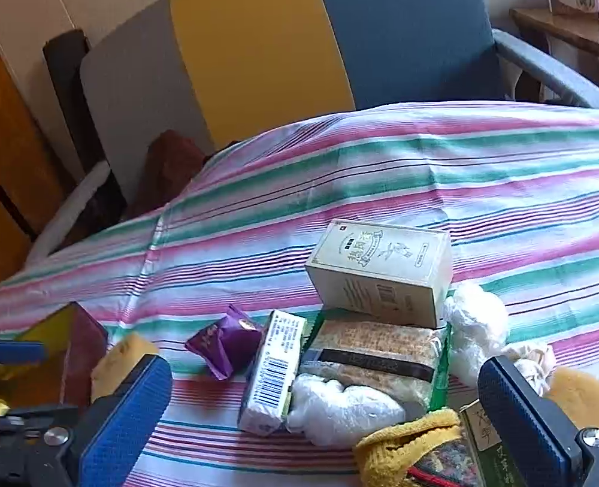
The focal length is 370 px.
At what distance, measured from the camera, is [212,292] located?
0.363 metres

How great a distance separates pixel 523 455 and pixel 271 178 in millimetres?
387

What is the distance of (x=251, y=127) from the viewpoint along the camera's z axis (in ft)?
3.016

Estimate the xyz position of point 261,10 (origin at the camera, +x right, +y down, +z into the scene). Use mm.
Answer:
(-100, -561, 756)

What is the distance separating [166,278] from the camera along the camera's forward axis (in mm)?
405

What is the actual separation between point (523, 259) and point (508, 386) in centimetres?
22.3

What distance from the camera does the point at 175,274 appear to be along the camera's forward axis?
40.5 cm

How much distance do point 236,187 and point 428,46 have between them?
2.033ft

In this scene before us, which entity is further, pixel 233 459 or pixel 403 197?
pixel 403 197

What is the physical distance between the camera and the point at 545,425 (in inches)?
2.47

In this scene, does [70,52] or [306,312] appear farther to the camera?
[70,52]

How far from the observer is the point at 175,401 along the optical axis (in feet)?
0.903

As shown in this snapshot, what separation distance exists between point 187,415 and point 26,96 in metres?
1.621

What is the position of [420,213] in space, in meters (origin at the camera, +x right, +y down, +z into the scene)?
(0.116, -0.029, 0.340)

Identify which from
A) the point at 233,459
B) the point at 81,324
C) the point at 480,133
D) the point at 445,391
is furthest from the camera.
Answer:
the point at 480,133

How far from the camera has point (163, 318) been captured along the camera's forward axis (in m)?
0.355

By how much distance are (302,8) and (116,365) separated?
2.684 ft

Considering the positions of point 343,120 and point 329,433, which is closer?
point 329,433

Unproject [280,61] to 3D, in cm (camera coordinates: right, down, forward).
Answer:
(-5.2, -43.9, 81.4)

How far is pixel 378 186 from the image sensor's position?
0.366m

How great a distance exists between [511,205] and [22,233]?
152.6 cm

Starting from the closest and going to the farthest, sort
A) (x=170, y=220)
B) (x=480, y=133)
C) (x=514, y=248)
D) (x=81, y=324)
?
1. (x=514, y=248)
2. (x=81, y=324)
3. (x=480, y=133)
4. (x=170, y=220)

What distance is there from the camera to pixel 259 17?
2.507 feet
